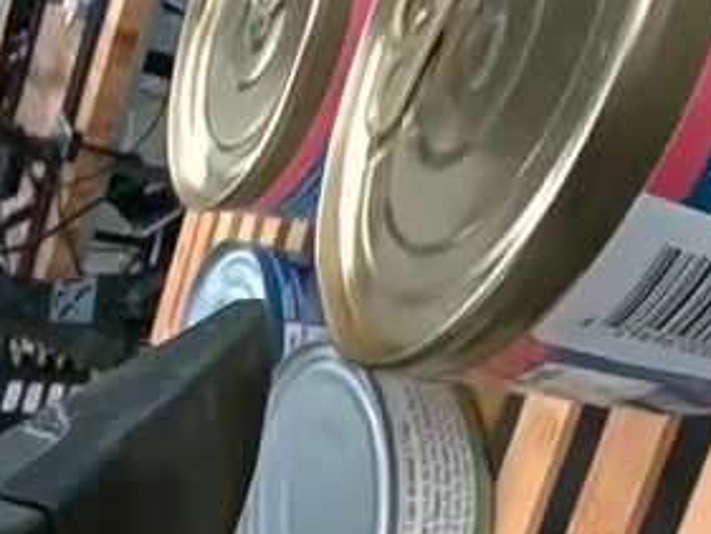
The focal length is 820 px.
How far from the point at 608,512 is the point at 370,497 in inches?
2.27

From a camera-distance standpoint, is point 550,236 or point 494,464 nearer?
point 550,236

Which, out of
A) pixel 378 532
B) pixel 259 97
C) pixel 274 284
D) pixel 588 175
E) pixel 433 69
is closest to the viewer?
pixel 588 175

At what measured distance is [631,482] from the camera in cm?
17.7

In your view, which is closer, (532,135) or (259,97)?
(532,135)

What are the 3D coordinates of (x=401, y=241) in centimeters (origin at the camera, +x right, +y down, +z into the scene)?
(0.5, -0.3, 9.6)

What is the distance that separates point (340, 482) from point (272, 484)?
0.144 ft

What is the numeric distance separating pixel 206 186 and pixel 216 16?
0.05m

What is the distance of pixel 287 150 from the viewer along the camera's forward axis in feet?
0.54

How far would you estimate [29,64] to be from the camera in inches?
86.34

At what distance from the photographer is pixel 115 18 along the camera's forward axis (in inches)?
66.12

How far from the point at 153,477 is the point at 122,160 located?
174.6cm

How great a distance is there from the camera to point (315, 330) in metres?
0.27

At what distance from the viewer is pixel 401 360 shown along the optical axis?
8.6 cm

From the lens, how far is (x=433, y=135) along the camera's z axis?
0.309 ft

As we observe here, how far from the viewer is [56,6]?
207.4 centimetres

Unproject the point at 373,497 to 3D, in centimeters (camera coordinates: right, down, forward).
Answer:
(0.5, 5.6, 20.6)

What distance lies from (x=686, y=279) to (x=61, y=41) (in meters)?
2.10

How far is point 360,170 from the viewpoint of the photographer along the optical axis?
0.11 meters

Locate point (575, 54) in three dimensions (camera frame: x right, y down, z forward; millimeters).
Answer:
(20, -19, 71)

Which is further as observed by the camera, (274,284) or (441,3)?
(274,284)

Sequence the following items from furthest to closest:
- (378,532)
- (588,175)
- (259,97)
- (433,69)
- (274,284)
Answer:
(274,284) > (378,532) > (259,97) > (433,69) > (588,175)

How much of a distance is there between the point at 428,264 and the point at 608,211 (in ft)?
0.08
